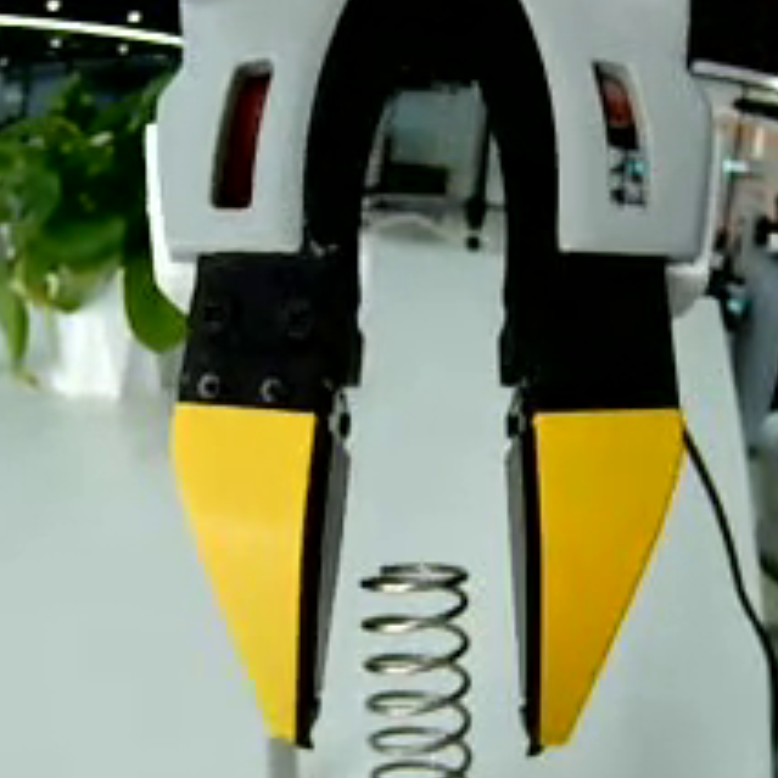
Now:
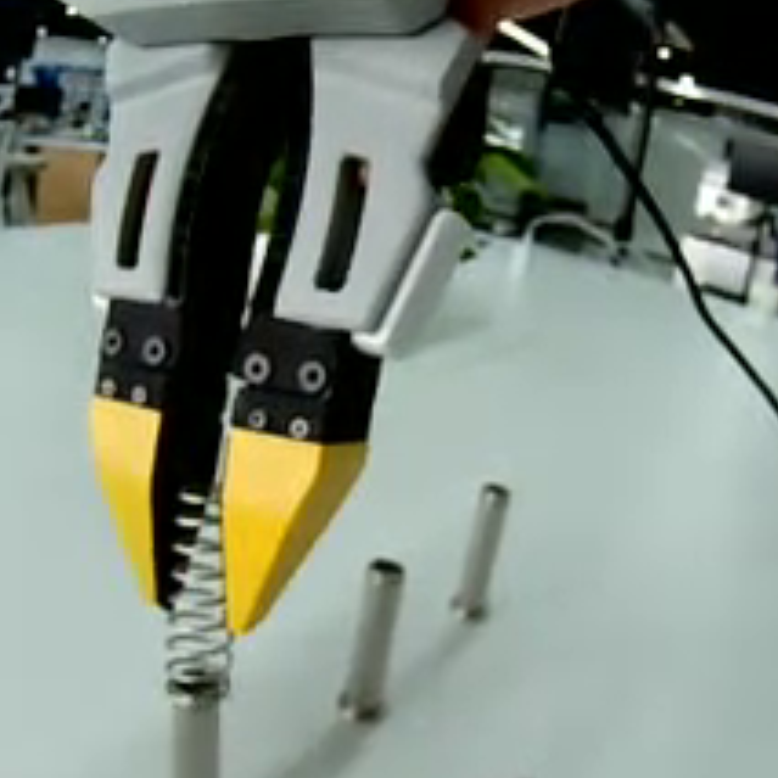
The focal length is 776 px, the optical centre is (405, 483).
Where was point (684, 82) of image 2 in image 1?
hidden
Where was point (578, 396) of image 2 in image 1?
[423, 446]
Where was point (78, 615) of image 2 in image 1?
out of view
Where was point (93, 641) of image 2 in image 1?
out of view
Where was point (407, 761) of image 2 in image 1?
out of view
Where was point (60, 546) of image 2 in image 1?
out of view
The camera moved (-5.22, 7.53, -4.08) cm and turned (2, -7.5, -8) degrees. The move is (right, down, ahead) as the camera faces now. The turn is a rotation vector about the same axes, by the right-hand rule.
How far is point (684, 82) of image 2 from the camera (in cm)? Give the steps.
In image 1: hidden, so can't triangulate
Depth ~ 545.9 cm
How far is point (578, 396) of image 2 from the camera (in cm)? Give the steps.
In image 1: (423, 446)
Lens distortion: small
Corrected for the turn = (423, 446) rotated by (-2, 7.5, 8) degrees = (528, 483)
Disparity in y = 483 - 396 = 87 px
Pixels from centre = 483 - 483 = 0 px
Depth = (focal length * move down - pixels from centre * move ahead) / disparity = (776 * 7.53 - 0 * (-4.08)) / 87 = (5843.28 - 0) / 87 = 5843.28 / 87 = 67.2 cm
